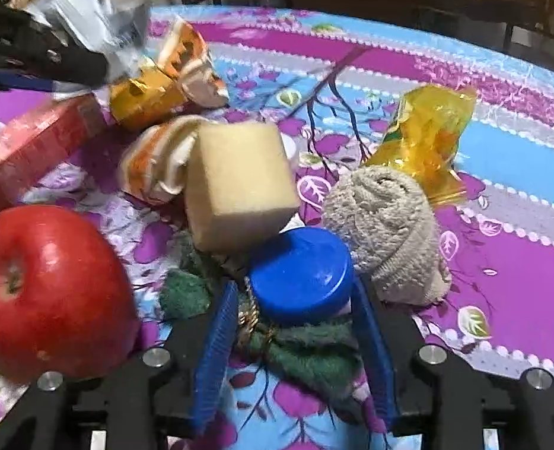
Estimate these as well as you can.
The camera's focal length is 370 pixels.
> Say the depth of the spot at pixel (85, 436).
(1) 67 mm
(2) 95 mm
(1) 67 mm
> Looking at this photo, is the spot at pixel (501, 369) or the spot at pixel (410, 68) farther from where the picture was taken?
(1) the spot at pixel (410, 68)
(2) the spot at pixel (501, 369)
(1) the spot at pixel (410, 68)
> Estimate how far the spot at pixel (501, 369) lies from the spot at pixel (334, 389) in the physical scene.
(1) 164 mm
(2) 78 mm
(2) 78 mm
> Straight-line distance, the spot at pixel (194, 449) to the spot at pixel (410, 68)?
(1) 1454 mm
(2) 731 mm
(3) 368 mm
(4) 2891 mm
(3) 368 mm
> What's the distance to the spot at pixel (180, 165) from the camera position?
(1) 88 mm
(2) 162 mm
(2) 162 mm
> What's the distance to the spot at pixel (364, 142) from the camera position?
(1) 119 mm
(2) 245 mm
(2) 245 mm
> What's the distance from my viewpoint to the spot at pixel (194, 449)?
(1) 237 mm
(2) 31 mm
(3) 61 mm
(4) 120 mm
(4) 120 mm
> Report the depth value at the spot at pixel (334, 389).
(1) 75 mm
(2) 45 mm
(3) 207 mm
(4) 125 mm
(4) 125 mm
